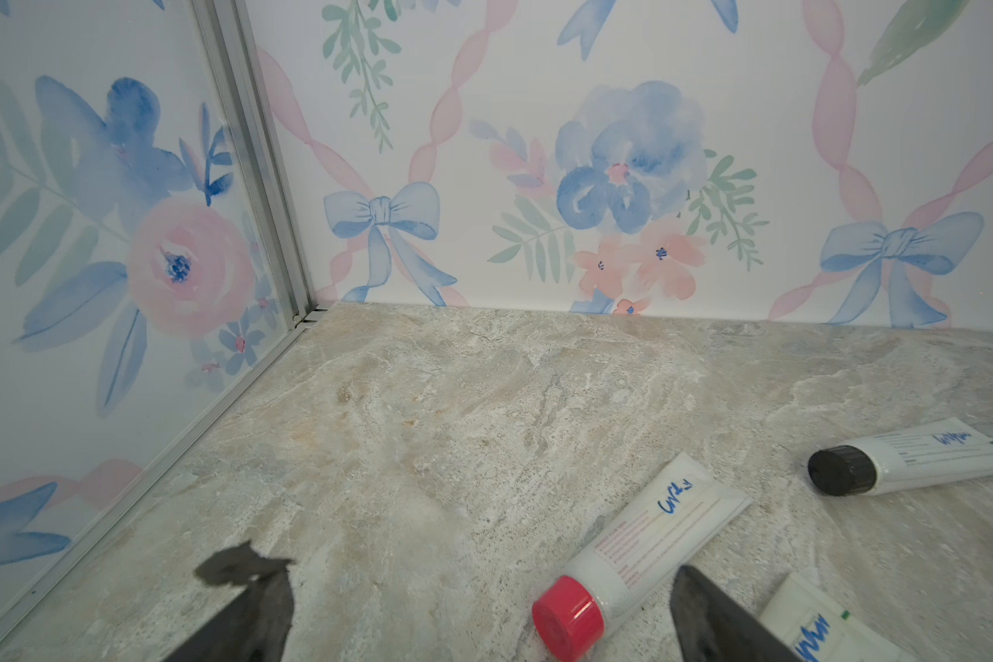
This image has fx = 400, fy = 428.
[request] Looking at this frame, how far are the fingertips from the red-cap toothpaste tube @ [641, 547]? Round it. Reply in plain English.
[reply] The fingertips are 5 in from the red-cap toothpaste tube @ [641, 547].
